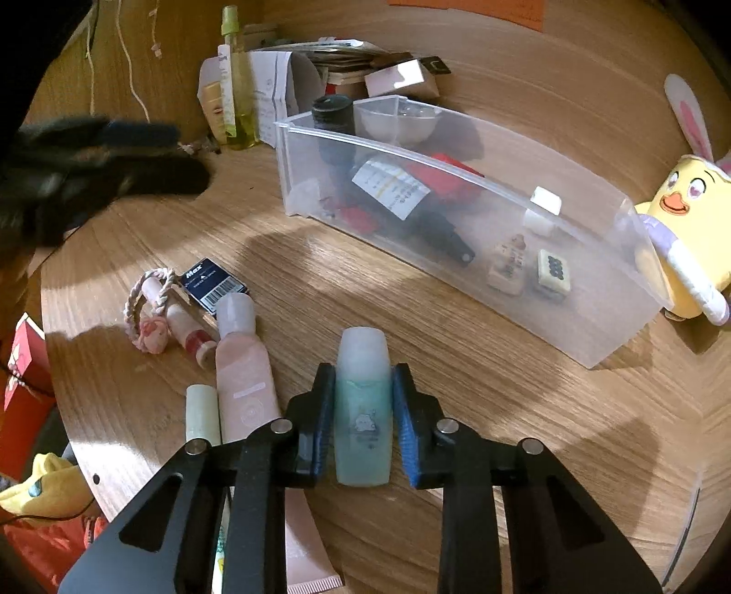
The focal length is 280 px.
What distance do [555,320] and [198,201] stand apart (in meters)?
0.32

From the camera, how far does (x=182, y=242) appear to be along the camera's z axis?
0.20 m

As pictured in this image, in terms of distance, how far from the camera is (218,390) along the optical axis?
11.5cm

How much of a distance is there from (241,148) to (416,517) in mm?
424

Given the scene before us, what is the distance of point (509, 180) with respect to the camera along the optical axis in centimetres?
22.9

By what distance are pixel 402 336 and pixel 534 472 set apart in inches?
4.00

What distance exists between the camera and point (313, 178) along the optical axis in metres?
0.18

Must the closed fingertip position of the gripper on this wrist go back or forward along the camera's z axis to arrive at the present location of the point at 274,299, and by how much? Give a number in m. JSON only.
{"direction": "forward", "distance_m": 0.033}

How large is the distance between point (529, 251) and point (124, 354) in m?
0.24

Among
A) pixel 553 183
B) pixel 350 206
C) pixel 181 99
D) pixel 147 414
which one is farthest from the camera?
pixel 181 99

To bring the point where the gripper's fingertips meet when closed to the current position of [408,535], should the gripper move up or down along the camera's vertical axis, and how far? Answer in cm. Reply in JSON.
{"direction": "down", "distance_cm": 5.8}

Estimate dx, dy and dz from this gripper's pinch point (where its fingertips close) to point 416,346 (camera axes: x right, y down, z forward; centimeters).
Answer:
(2.9, -1.4, 1.6)

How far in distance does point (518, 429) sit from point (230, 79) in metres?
0.44

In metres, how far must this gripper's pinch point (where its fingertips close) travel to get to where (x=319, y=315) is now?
0.05

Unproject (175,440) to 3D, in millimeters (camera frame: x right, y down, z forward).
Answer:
(-89, 66, 103)

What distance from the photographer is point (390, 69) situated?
24.6cm

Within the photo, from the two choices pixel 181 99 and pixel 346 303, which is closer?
pixel 346 303

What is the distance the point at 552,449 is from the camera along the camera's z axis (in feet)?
0.35

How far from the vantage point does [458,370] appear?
0.14 m

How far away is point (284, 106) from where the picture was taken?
0.838 feet

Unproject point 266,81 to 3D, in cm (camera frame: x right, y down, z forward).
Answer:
(-11.3, -26.9, 24.8)

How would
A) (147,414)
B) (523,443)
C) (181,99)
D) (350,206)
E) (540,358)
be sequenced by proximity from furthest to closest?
(181,99)
(350,206)
(540,358)
(147,414)
(523,443)

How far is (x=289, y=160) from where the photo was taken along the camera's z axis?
173mm

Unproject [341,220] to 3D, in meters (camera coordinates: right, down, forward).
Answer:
(-0.013, -0.059, 0.193)

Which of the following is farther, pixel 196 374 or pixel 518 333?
pixel 518 333

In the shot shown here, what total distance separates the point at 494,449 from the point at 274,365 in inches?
4.19

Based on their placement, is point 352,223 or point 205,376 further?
point 352,223
